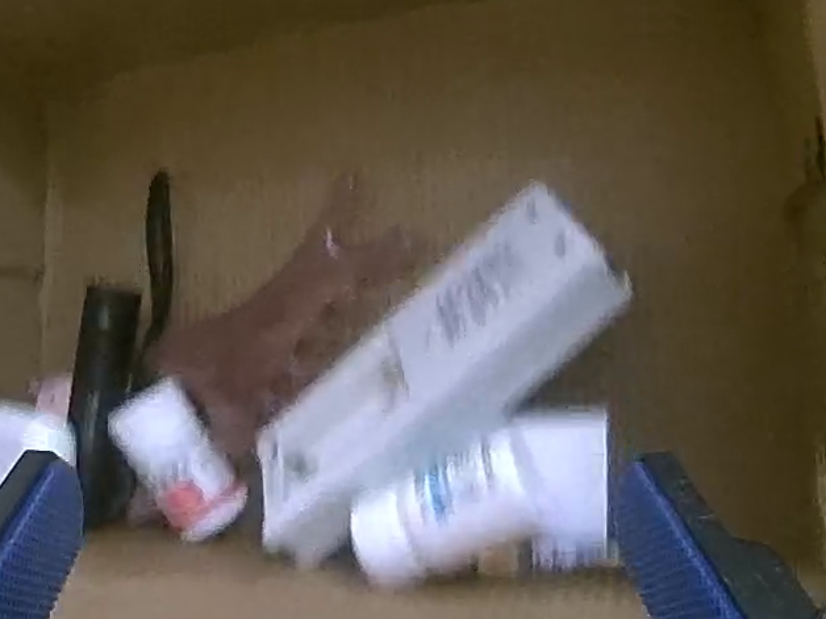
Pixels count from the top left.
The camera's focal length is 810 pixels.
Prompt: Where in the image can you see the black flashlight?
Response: (107, 366)

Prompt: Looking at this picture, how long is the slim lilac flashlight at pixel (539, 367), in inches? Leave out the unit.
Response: no slim lilac flashlight in view

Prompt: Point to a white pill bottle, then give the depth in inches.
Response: (175, 458), 9.6 in

